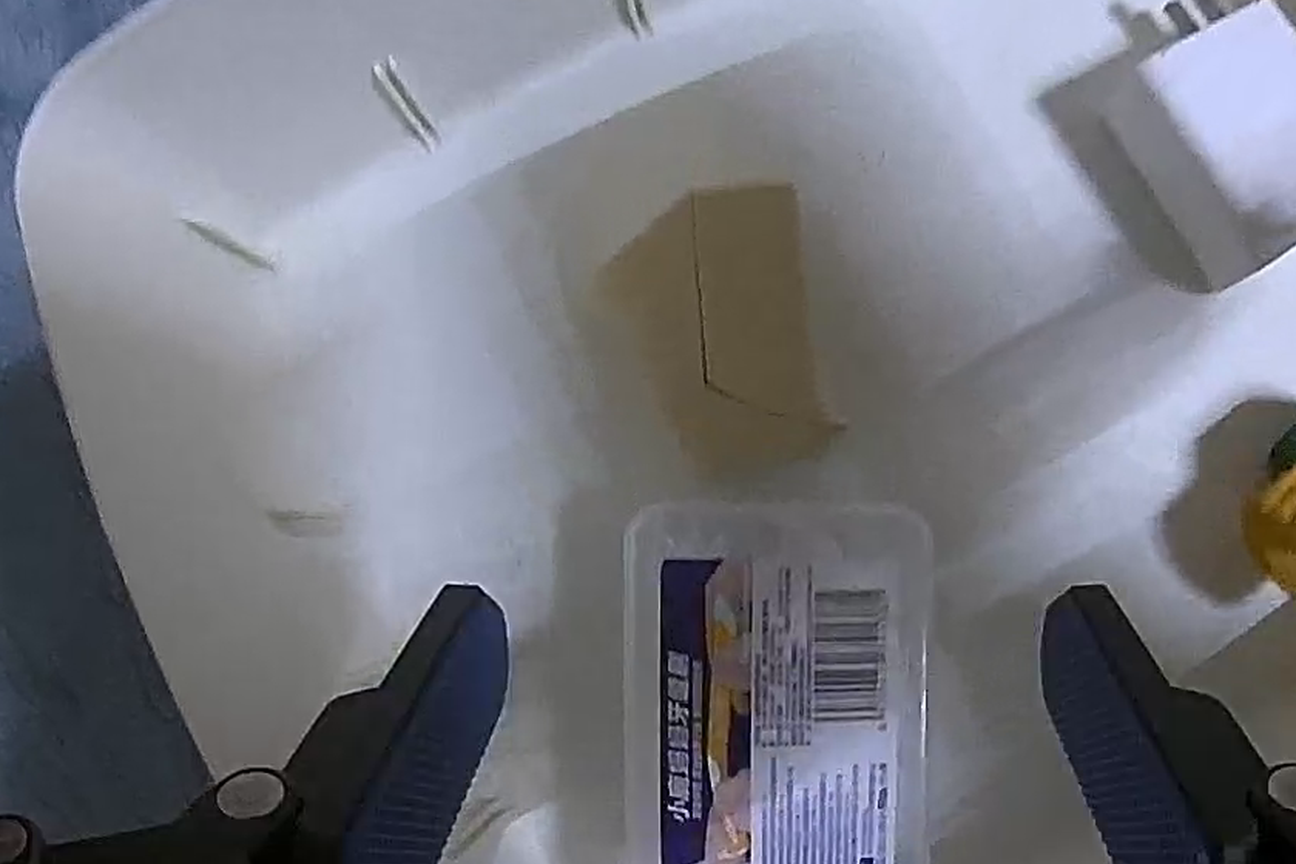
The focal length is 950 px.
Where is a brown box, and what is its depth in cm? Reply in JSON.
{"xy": [725, 330], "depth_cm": 18.8}
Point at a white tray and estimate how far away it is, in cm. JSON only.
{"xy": [224, 130], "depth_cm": 17.2}
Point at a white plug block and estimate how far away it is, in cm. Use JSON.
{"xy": [1227, 145], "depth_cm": 19.2}
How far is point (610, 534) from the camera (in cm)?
20.4
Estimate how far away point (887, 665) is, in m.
0.17
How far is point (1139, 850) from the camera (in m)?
0.07
